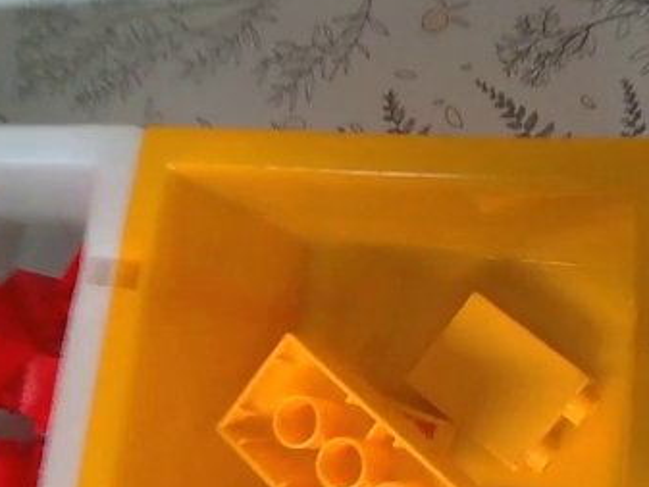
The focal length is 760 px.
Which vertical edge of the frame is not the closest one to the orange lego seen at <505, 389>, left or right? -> left
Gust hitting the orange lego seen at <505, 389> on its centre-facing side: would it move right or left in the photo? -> right
